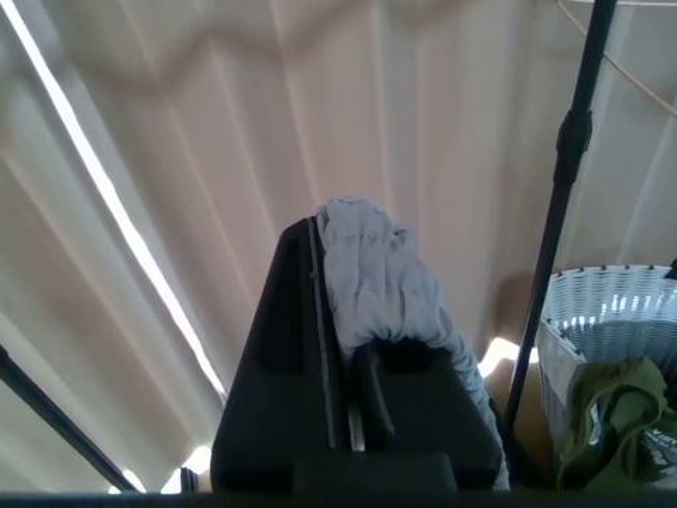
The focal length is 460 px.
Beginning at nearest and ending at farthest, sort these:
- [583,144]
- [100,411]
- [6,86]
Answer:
[6,86]
[583,144]
[100,411]

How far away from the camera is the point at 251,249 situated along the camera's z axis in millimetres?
751

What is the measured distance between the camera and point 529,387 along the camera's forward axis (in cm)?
108.6

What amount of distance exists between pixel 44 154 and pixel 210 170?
0.723ft

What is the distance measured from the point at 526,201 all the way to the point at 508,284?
8.22 inches

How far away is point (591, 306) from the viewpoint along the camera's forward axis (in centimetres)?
90.7

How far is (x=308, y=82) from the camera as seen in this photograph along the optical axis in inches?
25.10

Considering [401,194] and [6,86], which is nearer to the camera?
[6,86]

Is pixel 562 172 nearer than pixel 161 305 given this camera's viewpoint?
Yes

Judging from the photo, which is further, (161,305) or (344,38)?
(161,305)

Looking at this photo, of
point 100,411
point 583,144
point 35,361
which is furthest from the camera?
point 100,411

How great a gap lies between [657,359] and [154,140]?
1001mm

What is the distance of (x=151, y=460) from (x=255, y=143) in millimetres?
787

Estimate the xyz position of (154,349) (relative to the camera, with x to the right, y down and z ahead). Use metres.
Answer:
(-0.324, 0.167, 0.783)

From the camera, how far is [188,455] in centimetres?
110.2

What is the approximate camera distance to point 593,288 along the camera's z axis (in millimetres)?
886

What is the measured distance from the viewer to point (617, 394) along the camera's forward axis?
0.64 metres

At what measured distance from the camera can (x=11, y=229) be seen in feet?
1.93

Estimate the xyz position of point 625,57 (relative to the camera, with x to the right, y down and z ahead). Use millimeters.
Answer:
(446, -308, 769)

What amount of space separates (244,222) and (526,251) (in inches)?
24.26

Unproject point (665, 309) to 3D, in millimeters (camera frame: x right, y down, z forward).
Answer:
(579, 100, 886)

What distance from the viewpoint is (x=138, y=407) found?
2.978 ft

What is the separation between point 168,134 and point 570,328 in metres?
0.81
